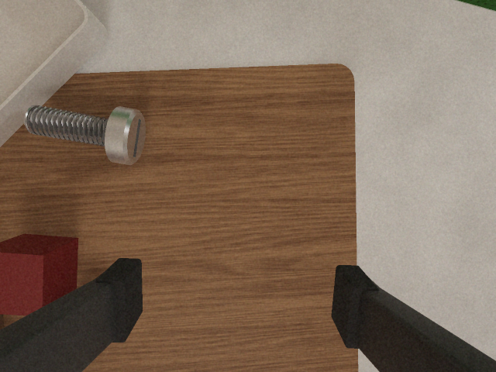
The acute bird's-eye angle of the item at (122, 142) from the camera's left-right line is 10 deg.
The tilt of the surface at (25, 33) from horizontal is 0 deg.
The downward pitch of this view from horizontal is 84 deg.
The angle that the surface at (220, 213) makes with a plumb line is 90 deg.
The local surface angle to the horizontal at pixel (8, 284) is 0 deg.
